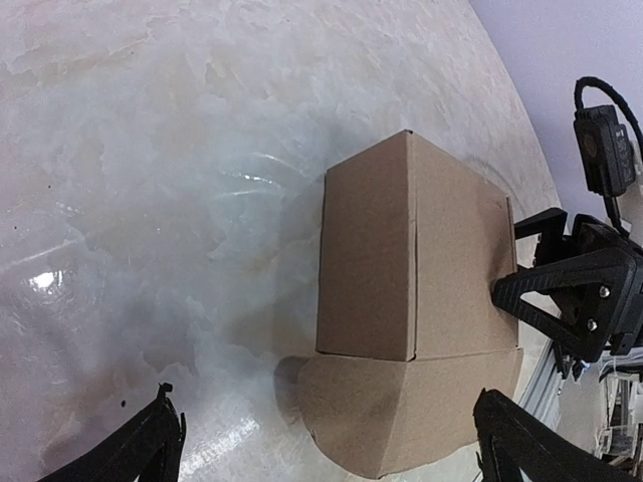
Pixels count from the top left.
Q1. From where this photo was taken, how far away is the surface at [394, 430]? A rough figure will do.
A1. 0.13 m

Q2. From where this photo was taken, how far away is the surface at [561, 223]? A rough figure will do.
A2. 0.21 m

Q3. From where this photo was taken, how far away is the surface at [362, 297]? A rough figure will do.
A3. 0.16 m

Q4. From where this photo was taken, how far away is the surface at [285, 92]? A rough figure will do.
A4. 0.20 m

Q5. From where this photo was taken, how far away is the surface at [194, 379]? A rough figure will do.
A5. 0.14 m

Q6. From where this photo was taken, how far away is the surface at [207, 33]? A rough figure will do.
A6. 0.17 m

